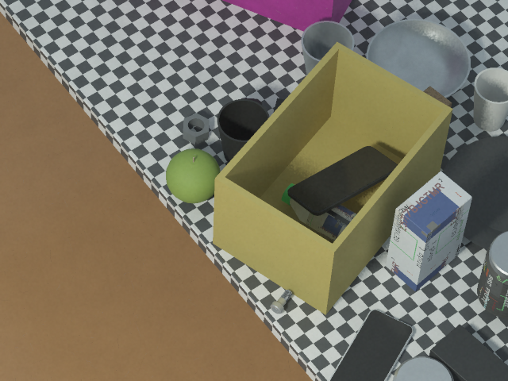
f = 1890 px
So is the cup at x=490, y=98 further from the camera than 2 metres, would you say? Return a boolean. True
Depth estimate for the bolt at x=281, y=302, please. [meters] It's about 2.69 metres away.
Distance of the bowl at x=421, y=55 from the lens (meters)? It's about 2.96 metres away.
